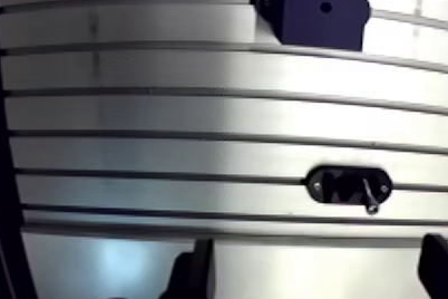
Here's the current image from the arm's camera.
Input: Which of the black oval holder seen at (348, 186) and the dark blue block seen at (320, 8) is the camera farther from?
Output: The black oval holder is the farther one.
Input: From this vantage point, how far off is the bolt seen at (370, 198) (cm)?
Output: 46.0 cm from the camera.
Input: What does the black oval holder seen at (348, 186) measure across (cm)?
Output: I'd say 4.6 cm.
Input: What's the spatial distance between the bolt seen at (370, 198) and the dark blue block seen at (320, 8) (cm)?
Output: Around 21.5 cm, point to point.
